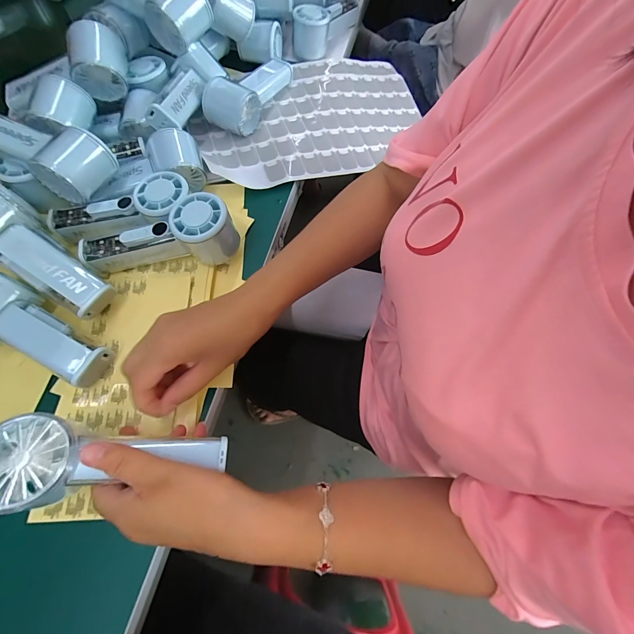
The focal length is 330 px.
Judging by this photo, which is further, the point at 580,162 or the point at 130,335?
the point at 130,335

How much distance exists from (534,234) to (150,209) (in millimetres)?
339

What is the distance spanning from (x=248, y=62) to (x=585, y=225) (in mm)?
548

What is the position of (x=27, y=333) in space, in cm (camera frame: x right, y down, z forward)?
(-26.4, 1.4, 30.0)

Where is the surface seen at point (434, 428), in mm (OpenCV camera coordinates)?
(83, 78, 238)

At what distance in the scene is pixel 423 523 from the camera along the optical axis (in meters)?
0.26

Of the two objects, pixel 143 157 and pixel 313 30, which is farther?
pixel 313 30

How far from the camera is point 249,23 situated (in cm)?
44.0

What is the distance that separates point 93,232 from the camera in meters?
0.35

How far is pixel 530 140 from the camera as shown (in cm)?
18.3

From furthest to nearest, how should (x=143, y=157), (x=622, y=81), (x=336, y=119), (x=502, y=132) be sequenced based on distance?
(x=336, y=119) > (x=143, y=157) > (x=502, y=132) > (x=622, y=81)

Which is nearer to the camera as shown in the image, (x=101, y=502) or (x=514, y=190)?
(x=514, y=190)

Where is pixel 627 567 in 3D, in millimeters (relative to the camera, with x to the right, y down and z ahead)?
(152, 122, 170)

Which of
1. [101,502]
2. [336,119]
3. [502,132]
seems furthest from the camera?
[336,119]

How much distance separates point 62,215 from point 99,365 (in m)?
0.18

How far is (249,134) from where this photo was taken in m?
0.43

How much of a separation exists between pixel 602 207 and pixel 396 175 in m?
0.20

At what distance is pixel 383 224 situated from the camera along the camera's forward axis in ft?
1.07

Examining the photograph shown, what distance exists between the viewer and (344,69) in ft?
1.66

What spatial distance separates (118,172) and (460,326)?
39.5 cm

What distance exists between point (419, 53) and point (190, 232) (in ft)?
2.33

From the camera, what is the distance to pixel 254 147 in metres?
0.43

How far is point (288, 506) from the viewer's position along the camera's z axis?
223mm
